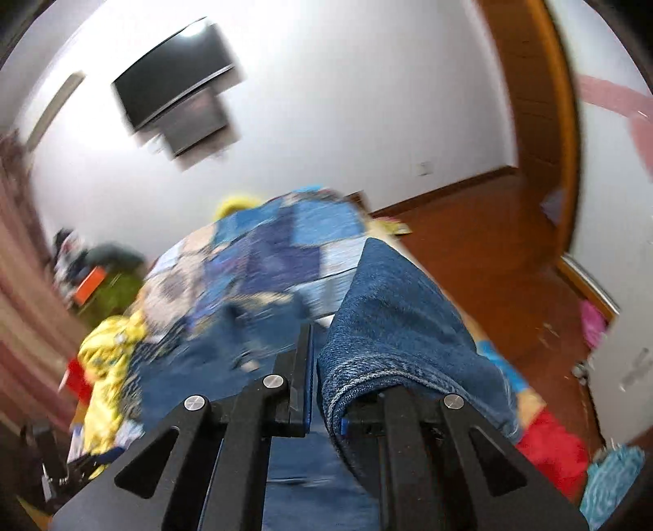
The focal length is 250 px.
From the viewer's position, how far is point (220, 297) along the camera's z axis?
1.956ft

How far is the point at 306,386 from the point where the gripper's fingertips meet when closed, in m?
0.053

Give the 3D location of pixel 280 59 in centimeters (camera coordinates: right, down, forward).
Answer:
(-21.1, -117.5, 103.3)

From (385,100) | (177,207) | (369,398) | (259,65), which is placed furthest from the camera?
(177,207)

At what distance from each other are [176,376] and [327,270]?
0.401 meters

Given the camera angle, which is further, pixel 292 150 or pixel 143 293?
pixel 292 150

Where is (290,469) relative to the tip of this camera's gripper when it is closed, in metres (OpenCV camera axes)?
(-0.034, 0.199, 0.099)

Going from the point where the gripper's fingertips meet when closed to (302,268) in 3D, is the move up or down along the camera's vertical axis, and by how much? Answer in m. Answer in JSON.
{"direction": "up", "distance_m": 0.039}

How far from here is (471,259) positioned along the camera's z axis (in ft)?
3.613

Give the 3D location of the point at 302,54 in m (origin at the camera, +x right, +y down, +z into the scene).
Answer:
(-0.088, -1.206, 1.032)

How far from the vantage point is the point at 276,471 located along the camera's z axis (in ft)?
0.755

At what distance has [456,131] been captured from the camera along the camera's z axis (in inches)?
54.06

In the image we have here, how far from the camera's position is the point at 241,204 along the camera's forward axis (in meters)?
1.516

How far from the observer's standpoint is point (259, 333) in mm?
405

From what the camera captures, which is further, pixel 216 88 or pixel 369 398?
pixel 216 88

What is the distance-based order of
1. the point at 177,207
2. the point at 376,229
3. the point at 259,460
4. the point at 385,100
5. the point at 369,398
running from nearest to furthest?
the point at 259,460 < the point at 369,398 < the point at 376,229 < the point at 385,100 < the point at 177,207

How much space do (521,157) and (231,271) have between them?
2078mm

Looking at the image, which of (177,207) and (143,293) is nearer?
(143,293)

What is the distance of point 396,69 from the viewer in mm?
1115

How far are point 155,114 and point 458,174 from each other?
205.8 centimetres

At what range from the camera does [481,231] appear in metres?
1.210

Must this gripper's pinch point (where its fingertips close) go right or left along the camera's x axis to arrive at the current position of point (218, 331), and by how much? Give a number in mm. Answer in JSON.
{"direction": "left", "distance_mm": 180}

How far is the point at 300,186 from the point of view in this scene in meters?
1.512

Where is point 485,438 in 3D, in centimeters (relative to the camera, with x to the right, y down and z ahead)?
(4.5, 4.5, 4.5)

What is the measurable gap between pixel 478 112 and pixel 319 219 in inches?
63.45

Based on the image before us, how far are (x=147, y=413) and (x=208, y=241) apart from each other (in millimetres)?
590

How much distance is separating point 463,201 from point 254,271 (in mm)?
1527
